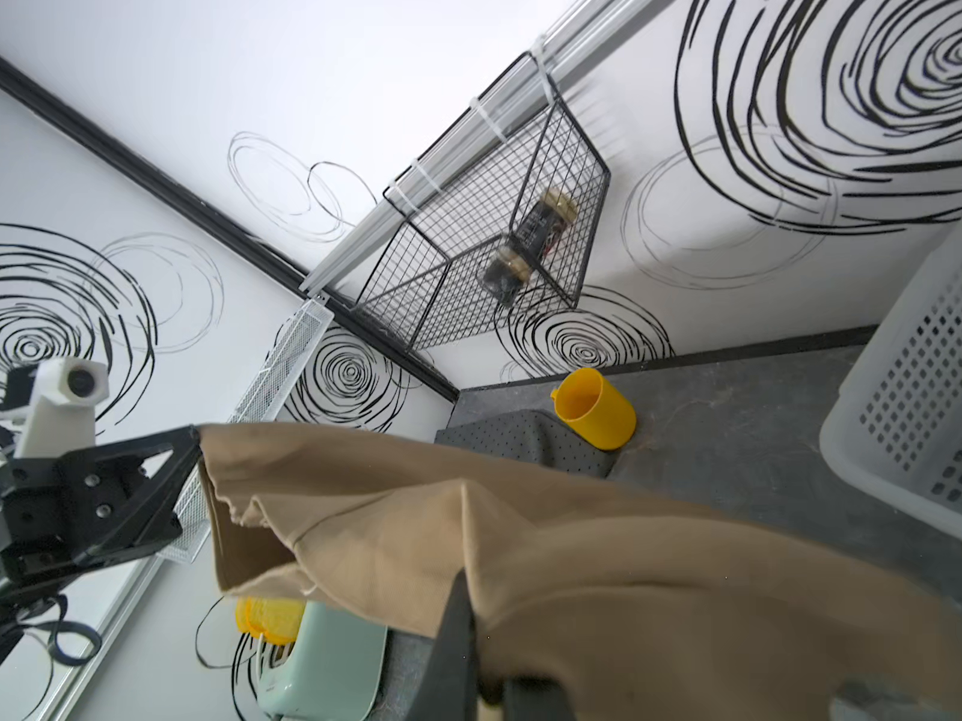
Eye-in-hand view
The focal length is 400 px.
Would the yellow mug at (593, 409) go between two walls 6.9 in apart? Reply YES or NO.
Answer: YES
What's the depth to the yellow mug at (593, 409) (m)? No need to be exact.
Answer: 0.55 m
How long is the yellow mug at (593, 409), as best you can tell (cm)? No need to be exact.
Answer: 12 cm
